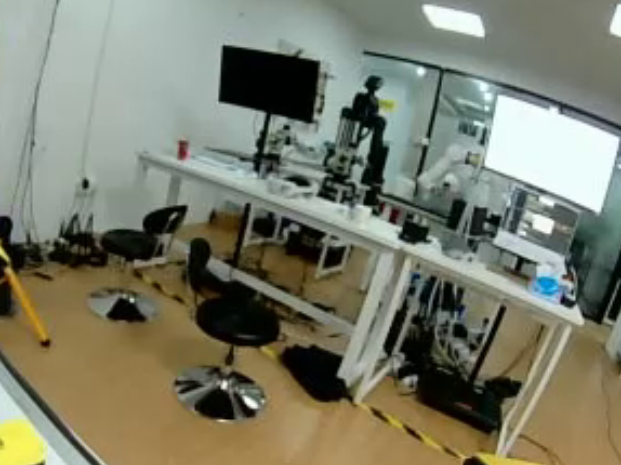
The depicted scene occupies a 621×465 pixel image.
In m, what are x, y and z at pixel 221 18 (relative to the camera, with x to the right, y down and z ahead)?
(-0.653, -1.788, 3.449)

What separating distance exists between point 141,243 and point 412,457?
149.7 centimetres

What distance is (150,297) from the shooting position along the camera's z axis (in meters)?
2.39

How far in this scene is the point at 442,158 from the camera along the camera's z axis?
290.1 cm

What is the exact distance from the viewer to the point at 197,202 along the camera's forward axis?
13.014ft

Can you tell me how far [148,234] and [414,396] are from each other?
1521 mm

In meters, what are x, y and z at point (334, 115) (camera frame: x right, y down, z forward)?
(0.328, -1.429, 5.513)

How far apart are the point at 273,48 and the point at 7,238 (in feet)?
10.54

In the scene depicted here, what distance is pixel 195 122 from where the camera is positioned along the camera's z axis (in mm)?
3537

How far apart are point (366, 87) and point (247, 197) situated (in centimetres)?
241.6

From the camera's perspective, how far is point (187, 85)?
10.952ft

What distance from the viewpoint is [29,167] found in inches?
92.25

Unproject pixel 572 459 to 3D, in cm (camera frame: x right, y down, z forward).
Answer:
(144.3, 110.2, 188.4)

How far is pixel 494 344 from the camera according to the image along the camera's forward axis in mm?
3223

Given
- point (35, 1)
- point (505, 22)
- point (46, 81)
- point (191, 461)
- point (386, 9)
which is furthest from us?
point (386, 9)

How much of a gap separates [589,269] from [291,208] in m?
4.88

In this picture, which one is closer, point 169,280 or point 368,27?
point 169,280

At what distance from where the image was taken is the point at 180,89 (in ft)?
10.81

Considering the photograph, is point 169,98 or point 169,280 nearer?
point 169,280

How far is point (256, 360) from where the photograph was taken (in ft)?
6.83

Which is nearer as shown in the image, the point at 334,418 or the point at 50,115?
the point at 334,418

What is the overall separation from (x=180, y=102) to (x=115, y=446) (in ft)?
8.91

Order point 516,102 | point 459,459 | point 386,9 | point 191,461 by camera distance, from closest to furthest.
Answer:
point 191,461, point 459,459, point 516,102, point 386,9
